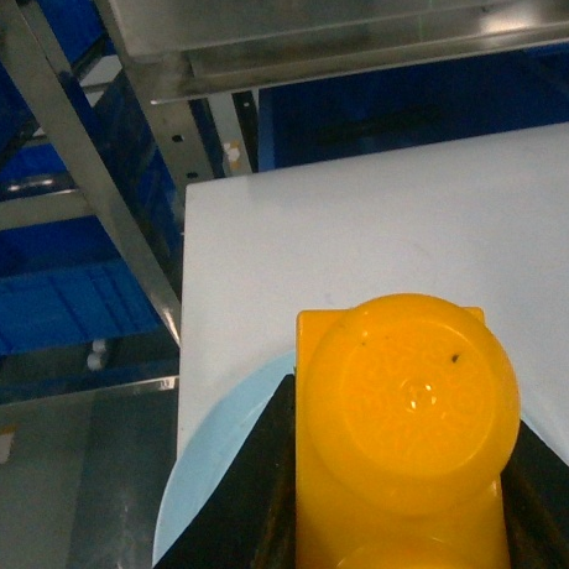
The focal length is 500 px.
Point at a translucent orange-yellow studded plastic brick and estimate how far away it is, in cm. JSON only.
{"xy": [403, 450], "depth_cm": 6.0}
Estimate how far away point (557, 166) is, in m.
0.37
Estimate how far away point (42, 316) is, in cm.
82.0
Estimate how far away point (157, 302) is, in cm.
66.2
